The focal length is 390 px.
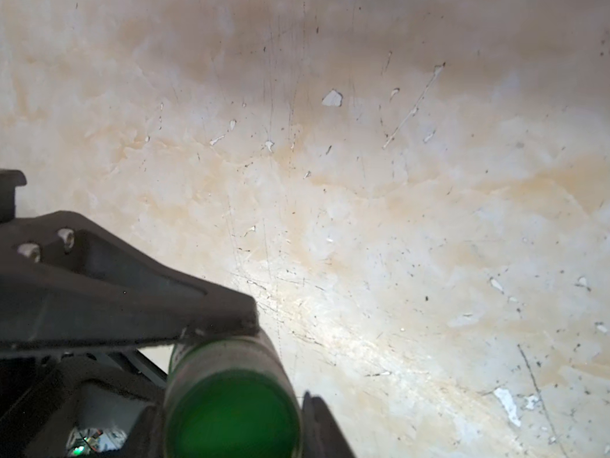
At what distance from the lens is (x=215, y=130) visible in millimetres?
312

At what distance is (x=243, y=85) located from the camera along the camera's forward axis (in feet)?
0.984

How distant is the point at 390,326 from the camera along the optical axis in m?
0.284

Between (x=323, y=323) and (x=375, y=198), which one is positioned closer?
(x=375, y=198)

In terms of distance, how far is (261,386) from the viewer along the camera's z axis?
9.0 centimetres

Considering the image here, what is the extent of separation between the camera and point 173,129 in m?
0.325

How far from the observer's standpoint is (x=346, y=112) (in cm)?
27.9

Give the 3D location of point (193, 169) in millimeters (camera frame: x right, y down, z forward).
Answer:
(-97, -48, 322)

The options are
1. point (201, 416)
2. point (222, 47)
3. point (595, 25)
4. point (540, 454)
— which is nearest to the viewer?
point (201, 416)

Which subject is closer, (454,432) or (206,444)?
(206,444)

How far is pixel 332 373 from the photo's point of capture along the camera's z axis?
301 millimetres

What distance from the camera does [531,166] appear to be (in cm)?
25.0

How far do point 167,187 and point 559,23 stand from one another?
0.284 m

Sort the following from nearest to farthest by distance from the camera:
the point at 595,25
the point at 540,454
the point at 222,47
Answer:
the point at 595,25 → the point at 540,454 → the point at 222,47

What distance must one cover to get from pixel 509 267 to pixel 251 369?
212mm

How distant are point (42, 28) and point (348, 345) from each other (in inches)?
16.67

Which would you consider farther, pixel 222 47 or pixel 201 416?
pixel 222 47

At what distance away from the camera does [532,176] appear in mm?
251

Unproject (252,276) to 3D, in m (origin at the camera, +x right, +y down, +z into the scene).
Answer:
(-0.044, 0.035, 0.314)

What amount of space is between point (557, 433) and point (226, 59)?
1.018 feet

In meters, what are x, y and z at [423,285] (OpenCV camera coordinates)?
(0.072, 0.032, 0.275)

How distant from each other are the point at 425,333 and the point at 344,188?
10.1cm

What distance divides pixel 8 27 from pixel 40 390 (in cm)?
45.6
